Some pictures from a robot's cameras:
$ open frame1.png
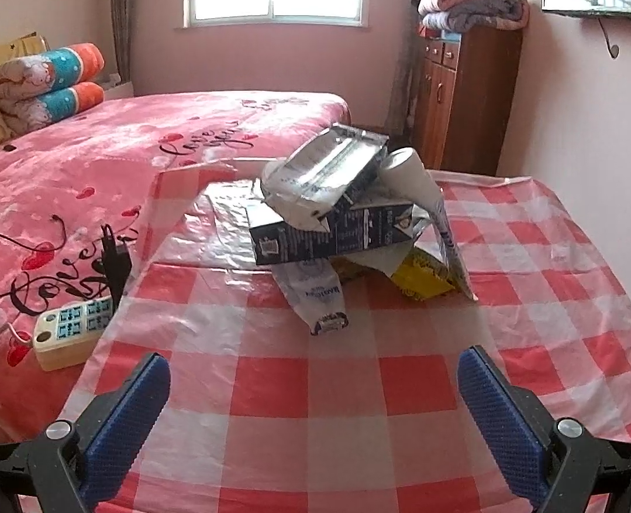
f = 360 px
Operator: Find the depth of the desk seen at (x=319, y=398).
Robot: Approximately 25.1 cm
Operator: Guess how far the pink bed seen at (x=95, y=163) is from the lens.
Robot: Approximately 87.3 cm
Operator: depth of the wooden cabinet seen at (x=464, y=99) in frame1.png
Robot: Approximately 145.4 cm
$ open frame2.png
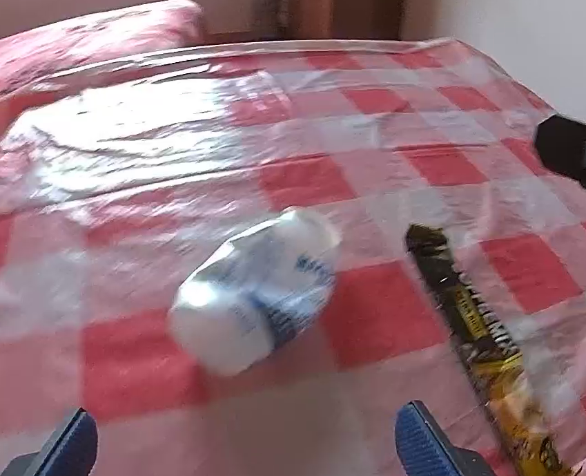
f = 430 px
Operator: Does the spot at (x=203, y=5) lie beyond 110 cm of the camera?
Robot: Yes
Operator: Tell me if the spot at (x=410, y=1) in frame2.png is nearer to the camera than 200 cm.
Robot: Yes
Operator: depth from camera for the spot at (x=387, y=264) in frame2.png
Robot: Approximately 22.7 cm
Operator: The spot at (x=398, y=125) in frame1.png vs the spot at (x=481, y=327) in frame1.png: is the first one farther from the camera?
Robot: Yes
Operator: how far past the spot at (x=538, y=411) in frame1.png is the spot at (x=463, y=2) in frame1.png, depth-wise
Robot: Approximately 108.0 cm
